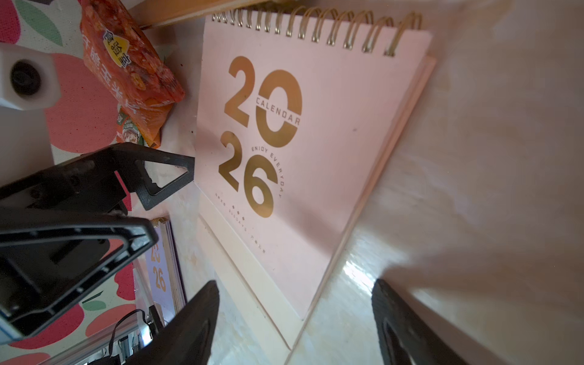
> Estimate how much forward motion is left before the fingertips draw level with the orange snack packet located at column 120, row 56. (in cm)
15.7 cm from the fingertips.
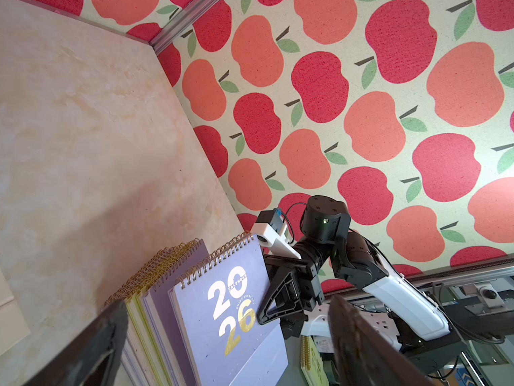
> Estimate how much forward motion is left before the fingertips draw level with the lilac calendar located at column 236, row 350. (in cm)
10.0 cm from the fingertips.
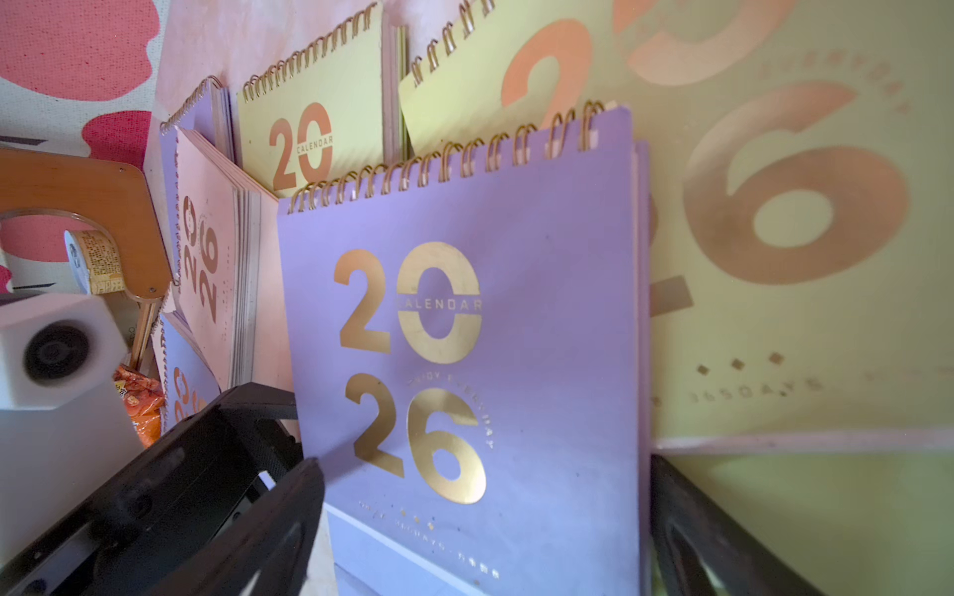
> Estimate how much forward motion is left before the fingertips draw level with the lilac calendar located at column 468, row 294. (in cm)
2.2 cm from the fingertips.
